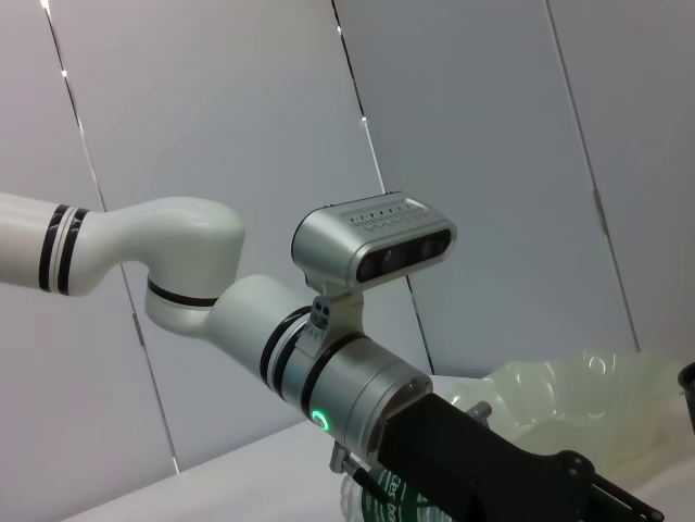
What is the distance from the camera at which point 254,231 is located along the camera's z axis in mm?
923

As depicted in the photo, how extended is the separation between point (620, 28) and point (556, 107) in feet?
0.339

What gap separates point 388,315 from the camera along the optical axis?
100.1cm

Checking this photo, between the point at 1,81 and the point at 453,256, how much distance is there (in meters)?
0.609

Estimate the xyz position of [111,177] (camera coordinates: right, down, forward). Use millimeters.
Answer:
(-313, -109, 851)

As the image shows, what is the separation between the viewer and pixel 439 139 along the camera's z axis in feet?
2.819

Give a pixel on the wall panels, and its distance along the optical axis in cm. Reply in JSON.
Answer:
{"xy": [478, 143], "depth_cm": 79.4}

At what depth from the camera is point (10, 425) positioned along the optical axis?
777 millimetres

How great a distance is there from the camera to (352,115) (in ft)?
3.283

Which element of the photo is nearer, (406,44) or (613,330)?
(613,330)

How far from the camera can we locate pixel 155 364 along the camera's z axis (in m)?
0.858

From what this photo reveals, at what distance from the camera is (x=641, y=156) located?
1.984 feet

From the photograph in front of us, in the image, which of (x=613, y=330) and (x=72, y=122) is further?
(x=72, y=122)

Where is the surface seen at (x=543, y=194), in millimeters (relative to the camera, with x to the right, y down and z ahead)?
(206, -75, 722)

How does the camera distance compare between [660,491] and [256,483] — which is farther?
[256,483]

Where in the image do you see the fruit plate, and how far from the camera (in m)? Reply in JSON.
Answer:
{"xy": [586, 393], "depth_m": 0.631}

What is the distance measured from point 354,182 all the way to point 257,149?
154 millimetres

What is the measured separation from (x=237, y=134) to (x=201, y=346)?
298mm

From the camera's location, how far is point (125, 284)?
2.789 ft
